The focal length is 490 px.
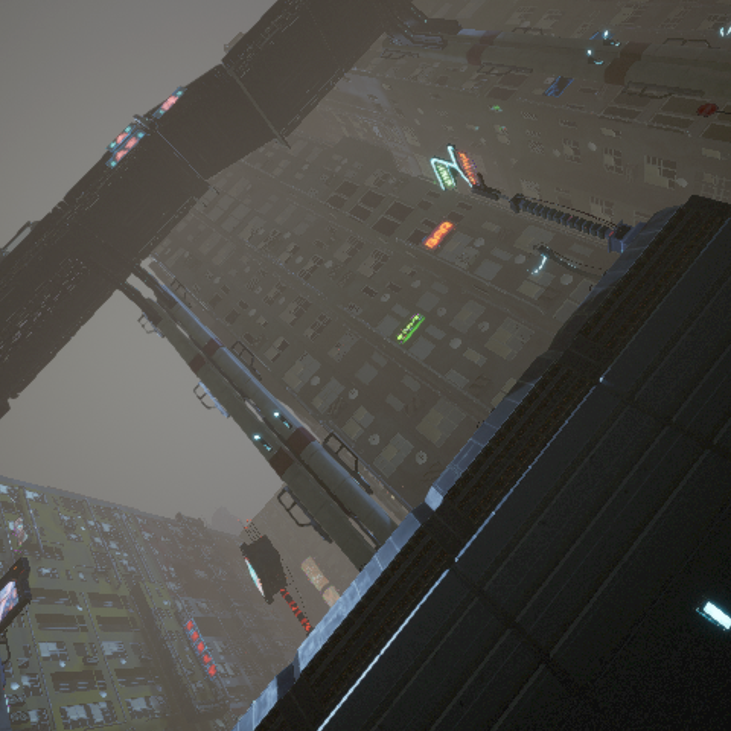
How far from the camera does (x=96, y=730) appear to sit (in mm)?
38551

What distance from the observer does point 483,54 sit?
28.1 meters

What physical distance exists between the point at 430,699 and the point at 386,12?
119 feet

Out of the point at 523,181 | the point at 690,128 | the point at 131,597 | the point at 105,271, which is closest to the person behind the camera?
the point at 690,128

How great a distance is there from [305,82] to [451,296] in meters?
16.4

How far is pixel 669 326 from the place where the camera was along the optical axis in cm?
1232

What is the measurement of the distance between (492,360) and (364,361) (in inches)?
346

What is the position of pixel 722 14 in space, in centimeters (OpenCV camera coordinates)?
(2282, -2244, 3032)

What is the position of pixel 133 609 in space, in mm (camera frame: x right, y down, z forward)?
(-24481, 25774, 52378)

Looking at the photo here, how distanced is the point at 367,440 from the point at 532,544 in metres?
15.4

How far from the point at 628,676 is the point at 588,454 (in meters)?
4.68

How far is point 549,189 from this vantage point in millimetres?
35225

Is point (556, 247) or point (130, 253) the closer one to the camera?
point (556, 247)

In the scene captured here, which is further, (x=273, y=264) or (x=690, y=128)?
(x=273, y=264)

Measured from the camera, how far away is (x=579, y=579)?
10.8 m

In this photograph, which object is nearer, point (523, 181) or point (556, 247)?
point (556, 247)

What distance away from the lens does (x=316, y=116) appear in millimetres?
57031

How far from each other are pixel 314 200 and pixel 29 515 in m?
46.1

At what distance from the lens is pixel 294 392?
99.9ft

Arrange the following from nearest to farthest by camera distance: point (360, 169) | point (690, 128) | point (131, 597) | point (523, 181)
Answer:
point (690, 128) < point (523, 181) < point (360, 169) < point (131, 597)

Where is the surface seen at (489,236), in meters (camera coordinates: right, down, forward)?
(7.46, -7.74, 28.96)

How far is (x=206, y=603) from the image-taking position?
6351 cm

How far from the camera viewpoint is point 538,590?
11.1m
